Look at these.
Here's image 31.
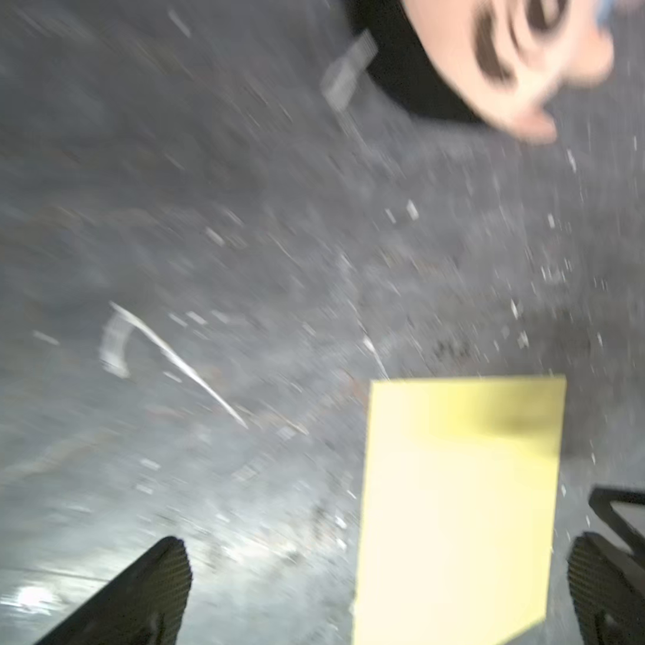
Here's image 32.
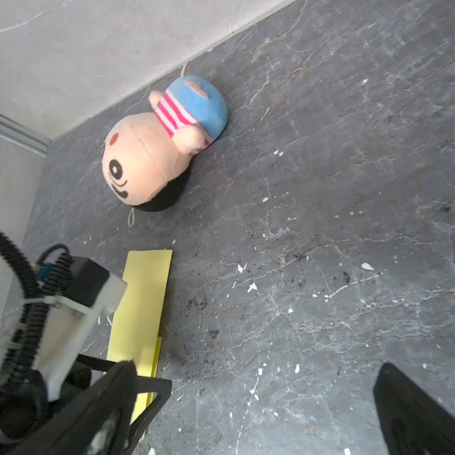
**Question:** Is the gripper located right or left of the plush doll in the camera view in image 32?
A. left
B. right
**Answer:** B

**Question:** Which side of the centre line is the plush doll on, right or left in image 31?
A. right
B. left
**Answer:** A

